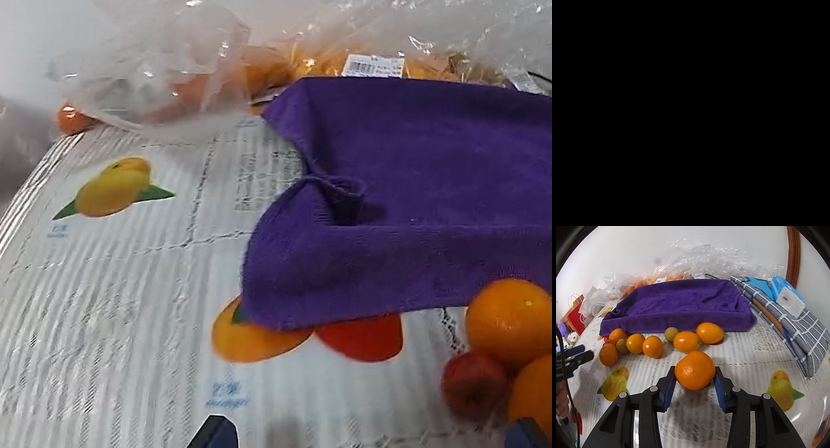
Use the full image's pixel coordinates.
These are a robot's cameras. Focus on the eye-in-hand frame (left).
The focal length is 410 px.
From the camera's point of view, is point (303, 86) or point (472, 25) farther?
point (472, 25)

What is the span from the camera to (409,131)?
30.4cm

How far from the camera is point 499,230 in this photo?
0.155 metres

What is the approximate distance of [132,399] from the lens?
150 millimetres

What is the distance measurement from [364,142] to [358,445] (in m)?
0.215

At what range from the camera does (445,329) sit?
0.162 m

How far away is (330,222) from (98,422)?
12.7 cm

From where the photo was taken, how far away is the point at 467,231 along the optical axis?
155 mm

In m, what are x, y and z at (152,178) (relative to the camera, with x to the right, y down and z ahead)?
(-0.088, -0.034, 0.284)

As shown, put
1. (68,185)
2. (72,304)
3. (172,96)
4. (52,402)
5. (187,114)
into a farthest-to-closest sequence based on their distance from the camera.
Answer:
(187,114) > (172,96) > (68,185) > (72,304) > (52,402)

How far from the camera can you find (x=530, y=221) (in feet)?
0.692

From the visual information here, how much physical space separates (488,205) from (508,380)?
128mm

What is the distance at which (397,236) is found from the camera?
6.18 inches

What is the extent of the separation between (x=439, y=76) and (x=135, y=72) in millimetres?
273

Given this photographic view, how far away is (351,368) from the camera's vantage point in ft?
0.496

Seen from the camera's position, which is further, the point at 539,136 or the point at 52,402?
the point at 539,136

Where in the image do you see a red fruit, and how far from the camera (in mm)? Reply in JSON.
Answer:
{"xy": [472, 375], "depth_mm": 125}

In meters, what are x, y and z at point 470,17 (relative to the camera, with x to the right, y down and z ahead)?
(0.199, -0.249, 0.390)
